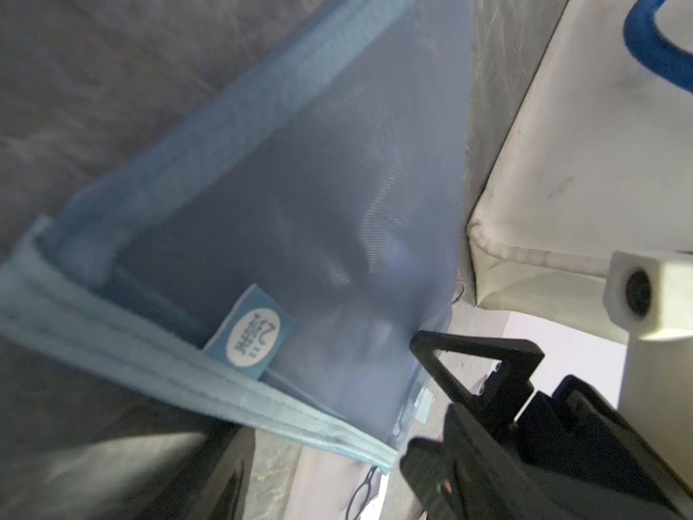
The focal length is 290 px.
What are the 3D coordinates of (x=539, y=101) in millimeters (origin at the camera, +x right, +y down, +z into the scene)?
(169, -130, 258)

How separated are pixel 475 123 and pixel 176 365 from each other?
7.90 inches

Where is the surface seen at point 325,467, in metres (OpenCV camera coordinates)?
(-0.011, 0.101, 0.154)

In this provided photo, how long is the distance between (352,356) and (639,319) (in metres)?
0.12

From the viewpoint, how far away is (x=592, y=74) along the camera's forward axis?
235 mm

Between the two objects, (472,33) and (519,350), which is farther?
(519,350)

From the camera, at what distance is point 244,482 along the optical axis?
9.0 cm

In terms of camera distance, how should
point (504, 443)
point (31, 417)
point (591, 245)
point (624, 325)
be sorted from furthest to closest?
1. point (591, 245)
2. point (504, 443)
3. point (624, 325)
4. point (31, 417)

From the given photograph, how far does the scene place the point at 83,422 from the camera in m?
0.06

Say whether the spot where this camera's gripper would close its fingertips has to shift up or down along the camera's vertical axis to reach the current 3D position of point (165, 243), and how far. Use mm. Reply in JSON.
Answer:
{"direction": "up", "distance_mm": 53}

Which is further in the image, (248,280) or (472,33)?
(472,33)

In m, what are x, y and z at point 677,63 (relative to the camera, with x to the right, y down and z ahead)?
(0.187, -0.104, 0.167)

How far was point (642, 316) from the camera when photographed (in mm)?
123

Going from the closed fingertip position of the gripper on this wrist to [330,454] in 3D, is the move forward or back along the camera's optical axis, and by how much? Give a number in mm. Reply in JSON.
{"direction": "forward", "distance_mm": 58}

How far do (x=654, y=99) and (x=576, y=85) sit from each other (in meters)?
0.06

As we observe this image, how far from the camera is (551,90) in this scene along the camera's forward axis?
254 mm

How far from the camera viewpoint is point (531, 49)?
0.24 m

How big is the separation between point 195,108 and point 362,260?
0.263 feet

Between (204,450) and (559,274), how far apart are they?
0.25m

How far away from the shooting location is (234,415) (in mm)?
89

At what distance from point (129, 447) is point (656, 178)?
285 mm

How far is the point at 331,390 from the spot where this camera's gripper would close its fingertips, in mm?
40

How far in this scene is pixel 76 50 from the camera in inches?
1.79

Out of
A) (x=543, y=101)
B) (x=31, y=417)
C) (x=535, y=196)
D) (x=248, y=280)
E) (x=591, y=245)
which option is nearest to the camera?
(x=31, y=417)

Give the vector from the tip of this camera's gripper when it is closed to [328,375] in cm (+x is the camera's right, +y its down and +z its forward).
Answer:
(-0.6, -0.2, 3.3)

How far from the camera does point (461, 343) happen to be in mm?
183
